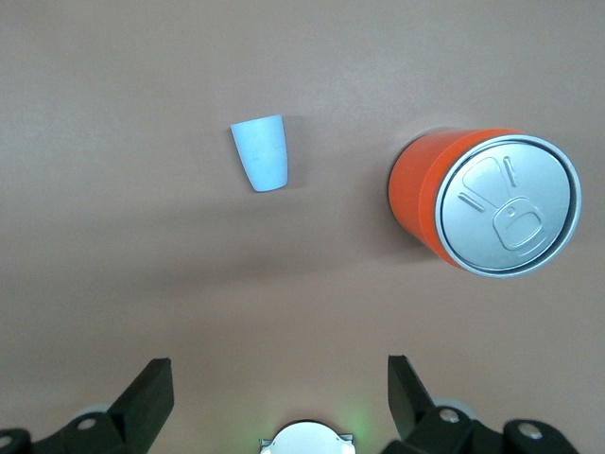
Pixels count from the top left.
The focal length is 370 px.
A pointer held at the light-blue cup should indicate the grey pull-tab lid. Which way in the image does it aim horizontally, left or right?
right

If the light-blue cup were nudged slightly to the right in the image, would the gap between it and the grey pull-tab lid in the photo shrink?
yes

